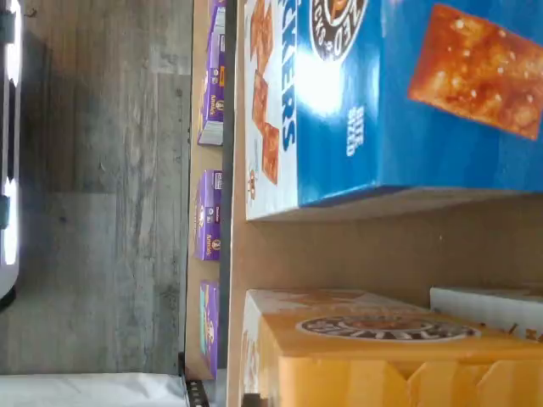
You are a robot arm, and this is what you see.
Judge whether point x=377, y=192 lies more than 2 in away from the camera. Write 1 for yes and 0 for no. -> 1
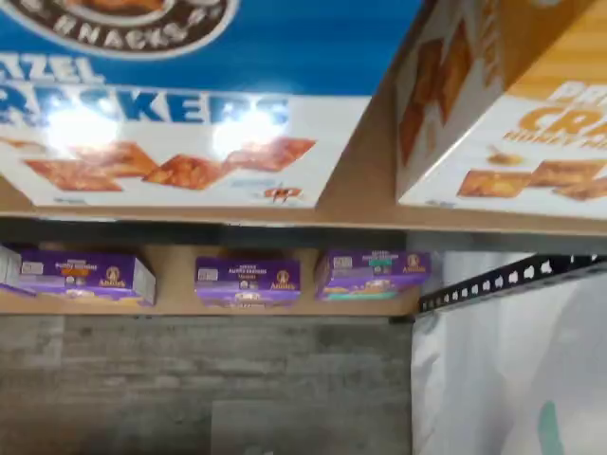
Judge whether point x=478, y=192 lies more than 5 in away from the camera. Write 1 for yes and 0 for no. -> 1
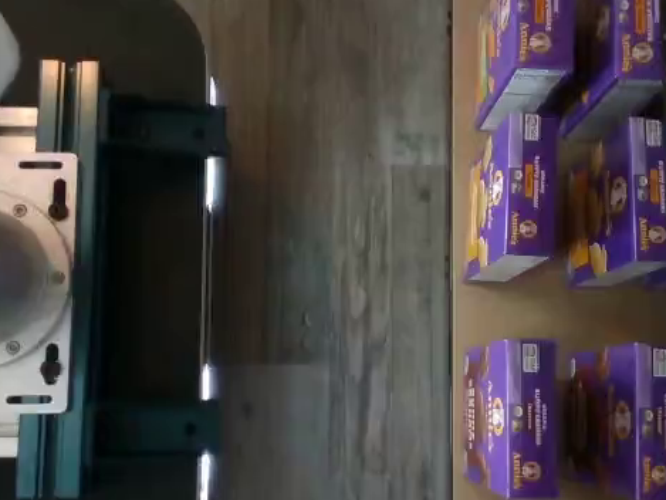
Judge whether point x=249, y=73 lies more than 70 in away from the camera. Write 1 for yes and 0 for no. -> 0
